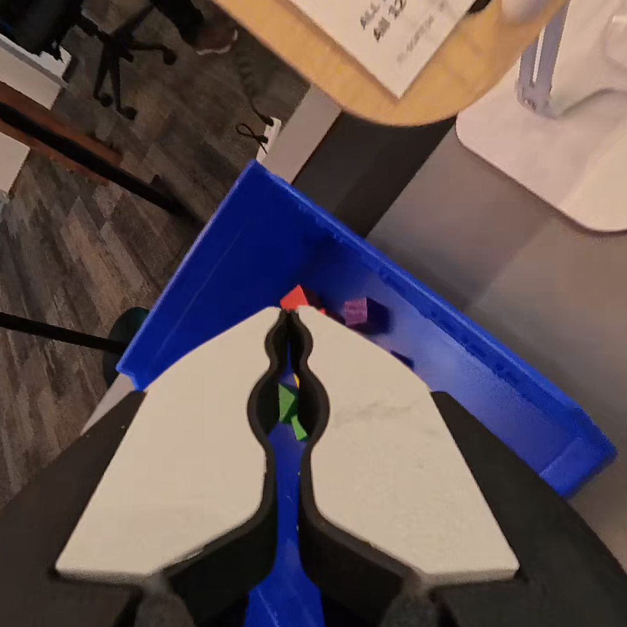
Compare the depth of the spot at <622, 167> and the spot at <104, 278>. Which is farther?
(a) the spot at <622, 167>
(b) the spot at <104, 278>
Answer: b
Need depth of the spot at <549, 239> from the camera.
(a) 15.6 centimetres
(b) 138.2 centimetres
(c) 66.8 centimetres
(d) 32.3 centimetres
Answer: d
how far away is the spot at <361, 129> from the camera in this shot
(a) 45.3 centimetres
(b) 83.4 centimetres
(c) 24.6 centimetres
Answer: a
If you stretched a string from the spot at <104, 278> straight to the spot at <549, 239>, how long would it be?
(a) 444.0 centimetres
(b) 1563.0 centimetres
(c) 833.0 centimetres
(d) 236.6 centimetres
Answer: d
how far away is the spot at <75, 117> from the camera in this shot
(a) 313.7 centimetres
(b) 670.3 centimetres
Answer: a
